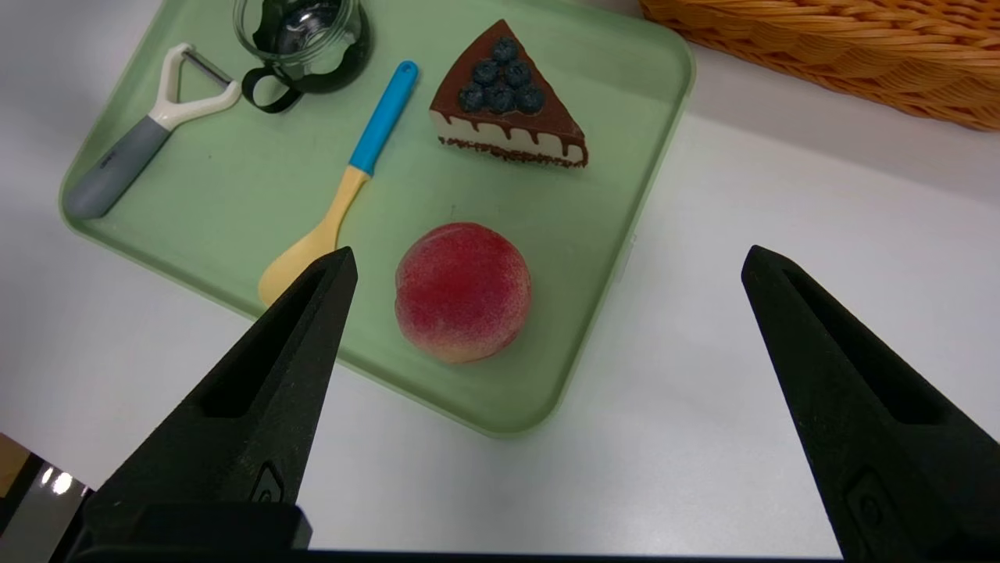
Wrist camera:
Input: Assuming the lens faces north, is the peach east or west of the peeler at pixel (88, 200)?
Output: east
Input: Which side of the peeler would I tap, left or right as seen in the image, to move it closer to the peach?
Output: left
